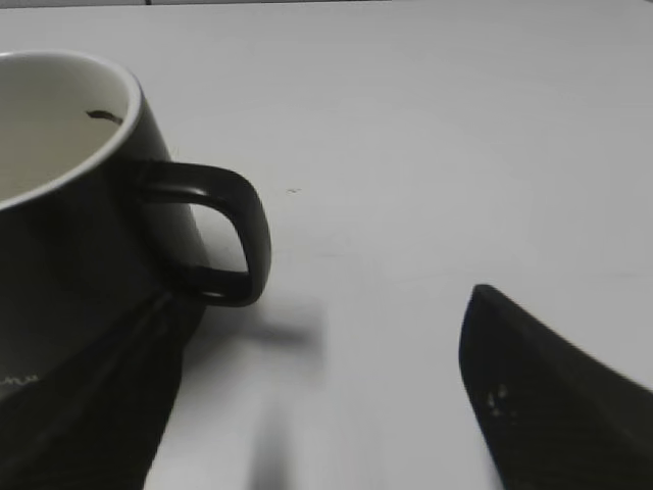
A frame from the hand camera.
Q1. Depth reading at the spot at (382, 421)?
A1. about 16.3 centimetres

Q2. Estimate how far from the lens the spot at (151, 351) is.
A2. about 10.2 centimetres

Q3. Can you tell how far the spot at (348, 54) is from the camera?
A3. about 32.9 centimetres

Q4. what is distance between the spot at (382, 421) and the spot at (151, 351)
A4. about 8.9 centimetres

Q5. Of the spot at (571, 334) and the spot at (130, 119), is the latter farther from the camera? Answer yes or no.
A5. no

